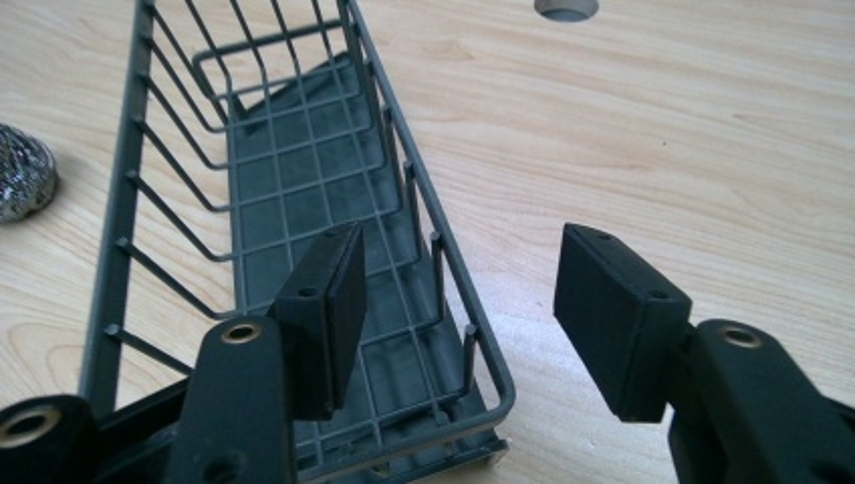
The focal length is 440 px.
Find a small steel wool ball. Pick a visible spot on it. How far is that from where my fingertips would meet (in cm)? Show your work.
Where the fingertips would meet: at (461, 275), depth ≈ 11.2 cm
Small steel wool ball: at (23, 186), depth ≈ 24.8 cm
Ahead = object depth - fingertip depth = 24.8 - 11.2 = 13.6 cm
Right of the fingertips ≈ -23.8 cm
Down from the fingertips ≈ -4.1 cm
Total distance = √(ahead² + right² + down²) = √(13.6² + (-23.8)² + (-4.1)²) = 27.7 cm
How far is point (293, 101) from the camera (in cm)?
28.8
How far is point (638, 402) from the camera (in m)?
0.08
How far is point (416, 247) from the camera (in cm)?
21.3
